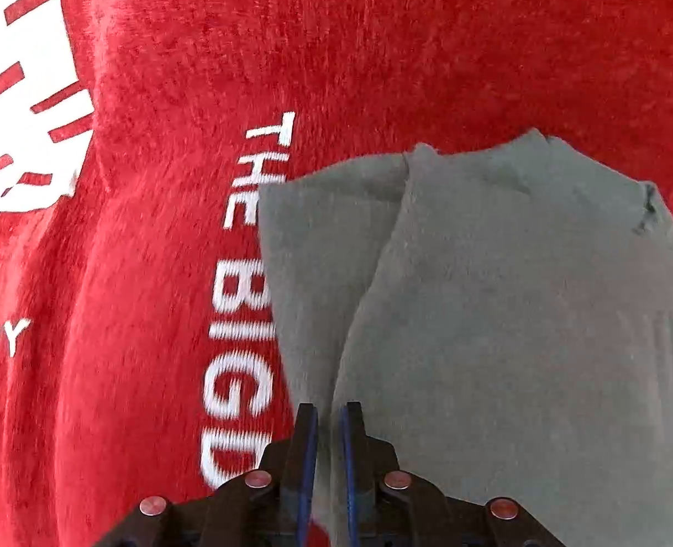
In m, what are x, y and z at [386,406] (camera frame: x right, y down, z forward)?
(0.022, 0.058, 0.141)

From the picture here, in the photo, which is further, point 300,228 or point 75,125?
point 75,125

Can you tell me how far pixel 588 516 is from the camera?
4.33 inches

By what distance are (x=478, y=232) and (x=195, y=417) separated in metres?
0.180

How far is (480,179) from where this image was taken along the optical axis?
209 millimetres

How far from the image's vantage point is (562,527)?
110 millimetres

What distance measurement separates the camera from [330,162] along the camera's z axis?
8.23 inches

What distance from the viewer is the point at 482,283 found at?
0.172 meters

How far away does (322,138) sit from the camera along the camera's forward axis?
21.5 cm

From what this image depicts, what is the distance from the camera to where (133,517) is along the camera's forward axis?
0.178 ft

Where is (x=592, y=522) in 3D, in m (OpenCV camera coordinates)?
(0.142, 0.127, 0.108)

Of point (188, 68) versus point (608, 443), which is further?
point (188, 68)

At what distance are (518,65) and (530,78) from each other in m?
0.012

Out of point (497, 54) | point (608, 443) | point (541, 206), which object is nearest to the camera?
point (608, 443)

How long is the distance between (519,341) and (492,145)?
0.136 metres

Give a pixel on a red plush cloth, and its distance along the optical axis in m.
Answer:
[440,48], 0.160 m

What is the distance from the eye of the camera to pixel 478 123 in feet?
0.654

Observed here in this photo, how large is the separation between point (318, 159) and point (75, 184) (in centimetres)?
20.8
